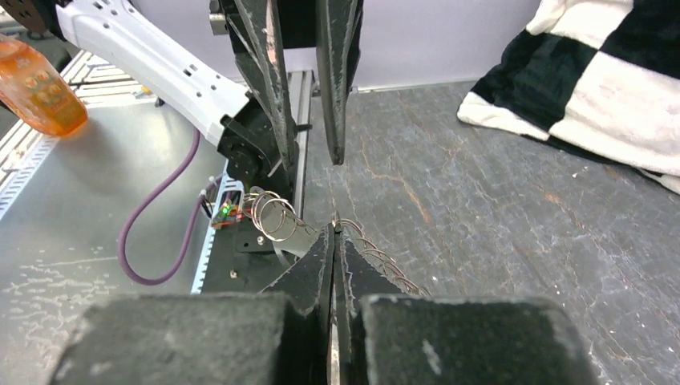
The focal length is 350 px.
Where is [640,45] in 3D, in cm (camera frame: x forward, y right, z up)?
(39.6, 34.7, 17.1)

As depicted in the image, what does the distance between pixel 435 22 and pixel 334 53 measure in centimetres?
57.6

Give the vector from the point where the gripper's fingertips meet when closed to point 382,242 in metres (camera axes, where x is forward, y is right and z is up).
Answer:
(0.288, 0.058, -0.045)

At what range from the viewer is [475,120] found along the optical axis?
1.786ft

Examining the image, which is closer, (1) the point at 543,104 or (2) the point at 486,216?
(2) the point at 486,216

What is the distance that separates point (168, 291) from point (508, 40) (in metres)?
0.701

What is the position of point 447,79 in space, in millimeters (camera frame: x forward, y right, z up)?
(708, 223, 235)

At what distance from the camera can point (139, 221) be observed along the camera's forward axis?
0.492 metres

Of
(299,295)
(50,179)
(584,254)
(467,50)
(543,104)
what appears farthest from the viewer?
(467,50)

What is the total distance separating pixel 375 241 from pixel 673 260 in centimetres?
33.4

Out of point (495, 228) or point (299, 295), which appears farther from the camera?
point (495, 228)

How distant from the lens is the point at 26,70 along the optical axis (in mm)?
544

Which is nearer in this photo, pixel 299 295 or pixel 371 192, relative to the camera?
pixel 299 295

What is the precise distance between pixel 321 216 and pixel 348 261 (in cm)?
37.2

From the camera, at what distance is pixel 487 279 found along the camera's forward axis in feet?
1.291

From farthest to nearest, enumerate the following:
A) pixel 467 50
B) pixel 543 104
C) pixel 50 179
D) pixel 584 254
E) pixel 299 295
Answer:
pixel 467 50 > pixel 50 179 > pixel 543 104 > pixel 584 254 > pixel 299 295

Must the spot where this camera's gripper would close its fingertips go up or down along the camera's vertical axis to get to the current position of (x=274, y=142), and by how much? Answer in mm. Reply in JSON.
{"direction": "up", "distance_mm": 75}

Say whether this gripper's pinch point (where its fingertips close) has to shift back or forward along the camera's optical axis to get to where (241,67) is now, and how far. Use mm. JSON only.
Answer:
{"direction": "forward", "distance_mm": 25}

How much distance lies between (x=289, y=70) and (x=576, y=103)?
499 mm

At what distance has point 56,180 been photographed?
56.3 centimetres

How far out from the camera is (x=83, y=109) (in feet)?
2.108

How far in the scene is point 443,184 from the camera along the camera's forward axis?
485 millimetres

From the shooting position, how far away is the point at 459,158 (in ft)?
1.679

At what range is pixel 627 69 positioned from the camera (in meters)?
0.409

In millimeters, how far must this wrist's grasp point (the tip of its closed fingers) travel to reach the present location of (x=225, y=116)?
270

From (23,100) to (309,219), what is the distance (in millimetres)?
519

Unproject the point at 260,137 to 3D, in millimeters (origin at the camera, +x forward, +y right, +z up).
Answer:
(381, -86, 62)
